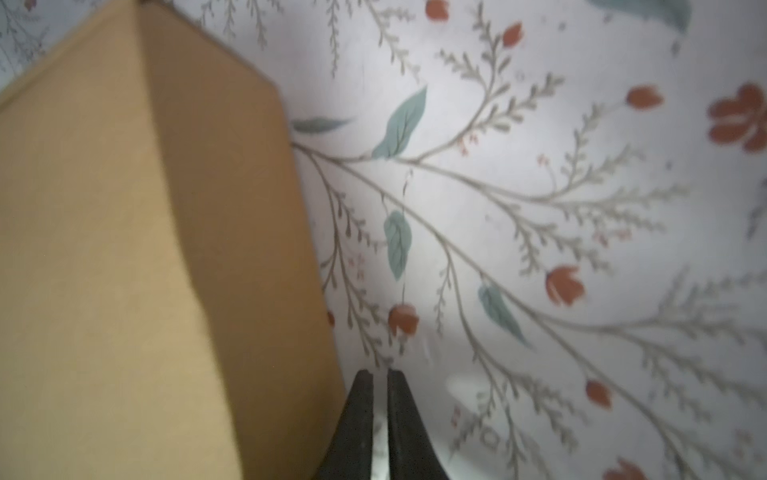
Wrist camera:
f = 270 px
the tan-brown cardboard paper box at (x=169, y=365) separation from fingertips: 6.4 cm
